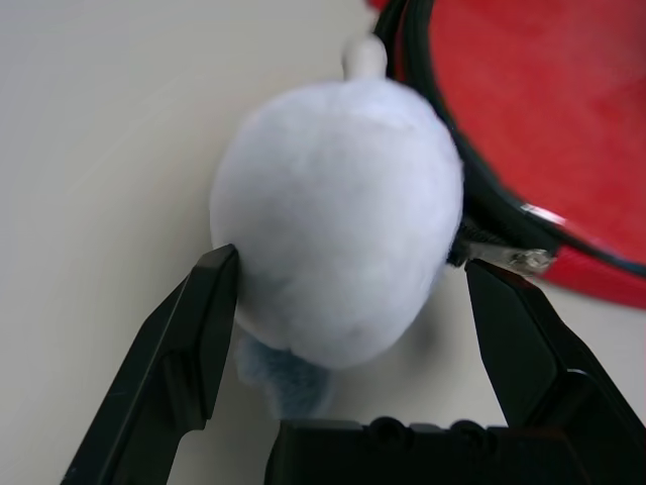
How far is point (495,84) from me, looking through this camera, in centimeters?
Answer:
Around 17.7 cm.
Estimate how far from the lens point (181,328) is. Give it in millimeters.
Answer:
Around 82 mm.
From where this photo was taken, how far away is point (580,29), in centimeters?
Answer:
Around 18.4 cm.
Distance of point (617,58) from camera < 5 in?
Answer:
No.
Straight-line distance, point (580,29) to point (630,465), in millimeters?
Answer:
Around 191 mm.
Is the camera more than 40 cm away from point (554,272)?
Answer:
No.
